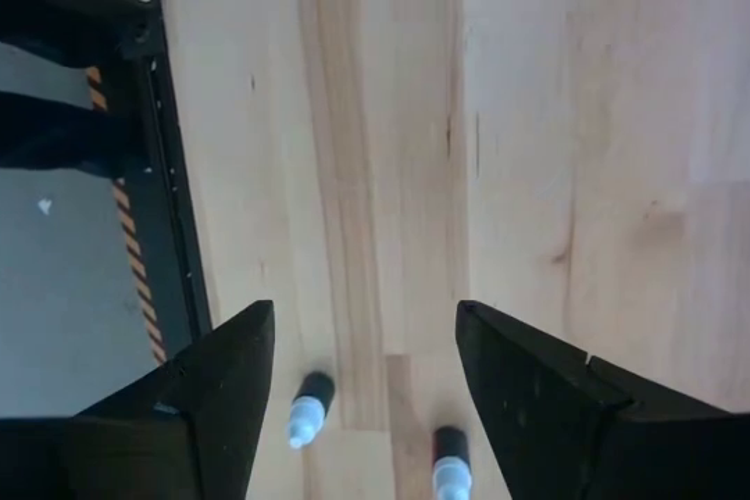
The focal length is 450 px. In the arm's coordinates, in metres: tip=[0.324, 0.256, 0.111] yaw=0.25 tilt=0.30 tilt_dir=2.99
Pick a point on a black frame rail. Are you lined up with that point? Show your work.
Black frame rail: pixel (161, 167)
Spot straight below the gripper: (421, 232)
Offset right in the picture ≈ -0.136 m
Offset up in the picture ≈ 0.029 m
Picture right, in the arm's axes = (cos(yaw), sin(yaw)) = (cos(0.25), sin(0.25)) = (0.969, 0.247)
Picture up, in the arm's axes = (-sin(yaw), cos(yaw)) = (-0.247, 0.969)
Move = offset right * picture right + offset up * picture up = -0.136 * (0.969, 0.247) + 0.029 * (-0.247, 0.969) = (-0.139, -0.005) m
New position = tip + move = (0.324, 0.256) + (-0.139, -0.005) = (0.185, 0.251) m
Distance to move = sqrt((-0.139)^2 + (-0.005)^2) = 0.139 m
Lined up (within 0.02 m)? 0.139 >= 0.02, so no
